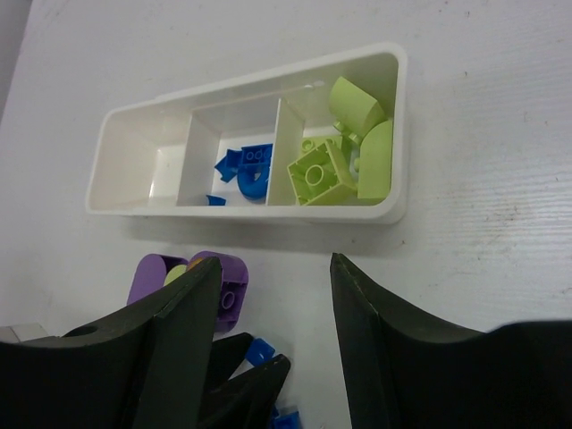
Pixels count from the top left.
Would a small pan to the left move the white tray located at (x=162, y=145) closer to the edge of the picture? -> no
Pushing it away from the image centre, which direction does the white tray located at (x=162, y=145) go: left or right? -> left
